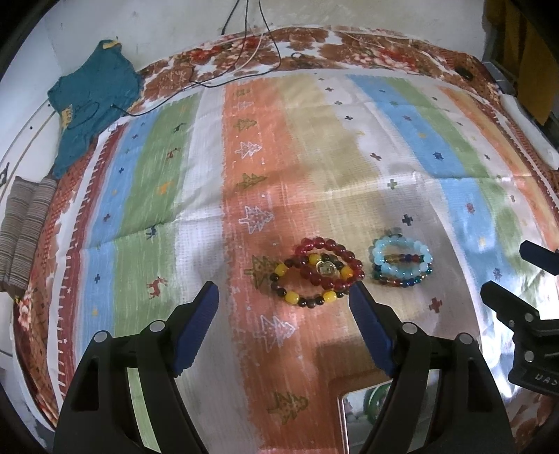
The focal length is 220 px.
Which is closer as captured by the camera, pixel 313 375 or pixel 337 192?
pixel 313 375

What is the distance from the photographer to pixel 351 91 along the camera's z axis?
393 mm

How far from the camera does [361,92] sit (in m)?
0.39

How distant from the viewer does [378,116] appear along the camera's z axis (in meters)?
0.35

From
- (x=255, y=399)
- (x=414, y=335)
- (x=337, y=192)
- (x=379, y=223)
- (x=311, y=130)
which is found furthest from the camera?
(x=311, y=130)

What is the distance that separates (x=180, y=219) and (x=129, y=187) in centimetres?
16.1

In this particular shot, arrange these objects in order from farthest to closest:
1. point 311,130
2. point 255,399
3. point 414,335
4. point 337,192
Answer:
1. point 311,130
2. point 337,192
3. point 255,399
4. point 414,335

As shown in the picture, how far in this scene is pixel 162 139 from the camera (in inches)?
14.07

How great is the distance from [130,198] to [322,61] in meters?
0.61

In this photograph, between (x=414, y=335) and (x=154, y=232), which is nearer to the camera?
(x=414, y=335)

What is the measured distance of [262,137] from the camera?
12.94 inches

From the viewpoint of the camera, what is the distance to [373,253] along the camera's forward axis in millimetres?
228

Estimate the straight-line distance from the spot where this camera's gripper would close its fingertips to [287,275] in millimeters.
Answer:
97

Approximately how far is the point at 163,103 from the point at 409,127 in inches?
23.54

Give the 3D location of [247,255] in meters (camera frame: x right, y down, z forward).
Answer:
(-0.041, 0.029, 0.238)

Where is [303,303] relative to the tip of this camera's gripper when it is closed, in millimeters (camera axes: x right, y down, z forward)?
(21, 39, 79)

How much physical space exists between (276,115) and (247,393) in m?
0.42

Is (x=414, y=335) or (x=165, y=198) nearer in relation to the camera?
(x=414, y=335)

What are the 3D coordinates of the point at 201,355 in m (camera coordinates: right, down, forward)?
(-0.085, 0.129, 0.183)

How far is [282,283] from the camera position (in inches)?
8.76

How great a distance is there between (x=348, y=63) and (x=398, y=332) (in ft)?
2.31

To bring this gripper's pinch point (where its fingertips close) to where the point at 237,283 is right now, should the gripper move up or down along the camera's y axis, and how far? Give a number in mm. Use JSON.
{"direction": "down", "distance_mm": 22}

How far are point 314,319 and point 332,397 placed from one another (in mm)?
88

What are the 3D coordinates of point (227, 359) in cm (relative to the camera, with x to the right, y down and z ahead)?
(-5.5, 12.8, 18.1)

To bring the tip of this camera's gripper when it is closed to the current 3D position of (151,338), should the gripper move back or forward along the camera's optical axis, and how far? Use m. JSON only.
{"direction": "back", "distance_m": 0.067}

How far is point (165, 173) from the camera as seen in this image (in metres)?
0.31

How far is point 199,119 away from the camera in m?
0.37
